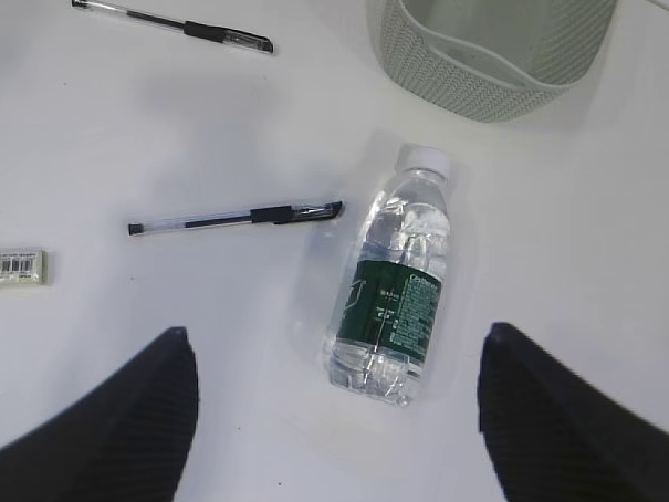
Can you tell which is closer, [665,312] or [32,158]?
[32,158]

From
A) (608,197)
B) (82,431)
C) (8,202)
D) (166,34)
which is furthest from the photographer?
(608,197)

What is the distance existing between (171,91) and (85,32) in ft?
0.251

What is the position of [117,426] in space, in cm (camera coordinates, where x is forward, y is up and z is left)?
(8.2, -2.6, 3.2)

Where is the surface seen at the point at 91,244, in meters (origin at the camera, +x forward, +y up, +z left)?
(0.372, 0.004, 0.165)

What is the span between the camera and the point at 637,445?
7.4 centimetres

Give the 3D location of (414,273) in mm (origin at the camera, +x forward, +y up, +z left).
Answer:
(348, -14, -51)

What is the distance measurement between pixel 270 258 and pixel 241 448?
0.127 meters

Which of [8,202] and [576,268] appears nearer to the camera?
[8,202]

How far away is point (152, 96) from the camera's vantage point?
40.1 centimetres

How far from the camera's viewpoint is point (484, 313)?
16.20 inches

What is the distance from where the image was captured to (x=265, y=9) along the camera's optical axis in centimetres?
43.4

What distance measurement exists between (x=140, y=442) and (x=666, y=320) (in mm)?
456

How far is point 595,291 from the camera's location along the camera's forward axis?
432mm

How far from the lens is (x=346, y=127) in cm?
42.5

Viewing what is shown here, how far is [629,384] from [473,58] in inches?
10.72

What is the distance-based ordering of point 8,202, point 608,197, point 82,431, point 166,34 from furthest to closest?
point 608,197, point 166,34, point 8,202, point 82,431

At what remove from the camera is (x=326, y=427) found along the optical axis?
14.74 inches

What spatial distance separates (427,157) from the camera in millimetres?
389

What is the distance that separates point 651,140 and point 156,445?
50.5 centimetres

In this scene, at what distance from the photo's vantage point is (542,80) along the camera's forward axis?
438mm

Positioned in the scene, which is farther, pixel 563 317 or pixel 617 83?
pixel 617 83

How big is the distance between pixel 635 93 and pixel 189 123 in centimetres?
38.8
